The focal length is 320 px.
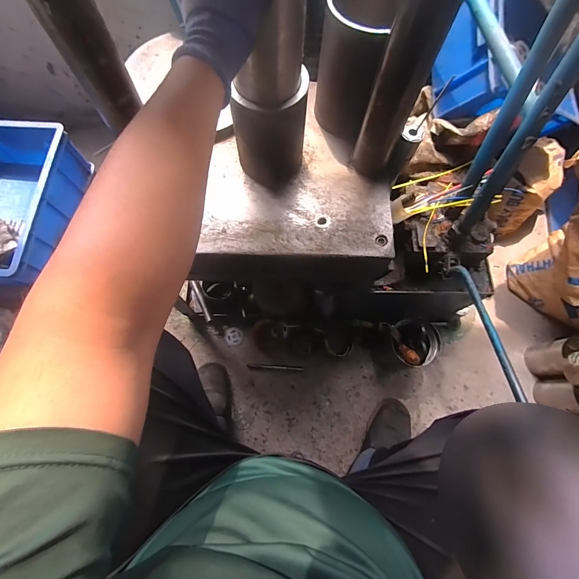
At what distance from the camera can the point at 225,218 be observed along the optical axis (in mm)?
530

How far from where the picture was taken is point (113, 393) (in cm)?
19.5

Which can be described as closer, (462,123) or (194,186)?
(194,186)

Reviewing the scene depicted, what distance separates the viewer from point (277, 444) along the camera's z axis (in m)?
0.82

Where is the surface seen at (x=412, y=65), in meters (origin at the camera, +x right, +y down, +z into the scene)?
(0.152, -0.277, 0.391)

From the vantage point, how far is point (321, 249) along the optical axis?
1.703ft

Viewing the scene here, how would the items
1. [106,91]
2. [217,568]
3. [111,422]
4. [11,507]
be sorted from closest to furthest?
[11,507], [111,422], [217,568], [106,91]

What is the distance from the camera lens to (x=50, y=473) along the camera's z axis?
6.47 inches

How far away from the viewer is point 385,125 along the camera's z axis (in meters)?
0.47

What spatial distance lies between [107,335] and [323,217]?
409mm

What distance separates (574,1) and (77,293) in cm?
57.5

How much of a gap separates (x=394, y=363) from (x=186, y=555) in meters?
0.74

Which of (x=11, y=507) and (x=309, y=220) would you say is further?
(x=309, y=220)

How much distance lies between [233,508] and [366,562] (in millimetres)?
150

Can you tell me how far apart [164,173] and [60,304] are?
115mm

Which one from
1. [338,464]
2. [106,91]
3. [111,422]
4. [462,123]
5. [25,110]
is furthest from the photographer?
[25,110]

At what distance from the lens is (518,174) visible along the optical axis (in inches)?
35.60

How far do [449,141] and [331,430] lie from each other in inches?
29.05

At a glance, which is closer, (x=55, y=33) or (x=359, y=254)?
(x=55, y=33)

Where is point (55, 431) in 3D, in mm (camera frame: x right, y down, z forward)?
(-127, 77, 172)

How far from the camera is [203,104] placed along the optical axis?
0.28m

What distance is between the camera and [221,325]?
3.006 feet

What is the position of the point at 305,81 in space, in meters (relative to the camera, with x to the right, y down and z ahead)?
(0.022, -0.285, 0.433)
